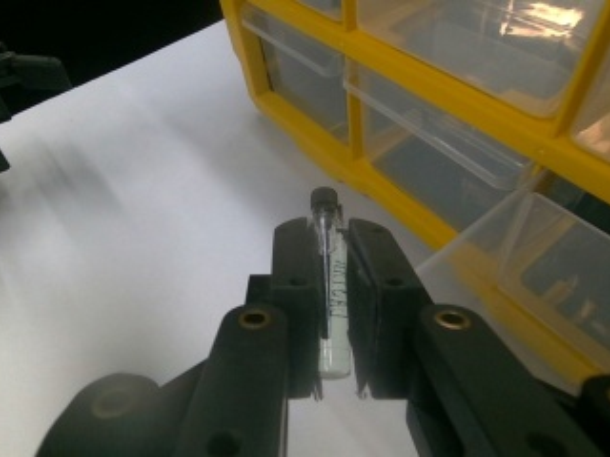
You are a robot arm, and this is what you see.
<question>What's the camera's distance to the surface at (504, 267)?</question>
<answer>The camera is 20.7 centimeters from the surface at (504, 267).</answer>
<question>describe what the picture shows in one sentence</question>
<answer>A black gripper holds a small clear vial with a dark cap above a white surface, beside a yellow organizer with clear plastic drawers.</answer>
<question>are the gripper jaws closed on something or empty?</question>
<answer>Closed on something</answer>
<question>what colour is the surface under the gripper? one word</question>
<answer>White</answer>
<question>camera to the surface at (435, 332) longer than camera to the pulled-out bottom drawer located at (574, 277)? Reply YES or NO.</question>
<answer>NO</answer>
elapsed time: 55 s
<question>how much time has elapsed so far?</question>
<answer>55 seconds</answer>
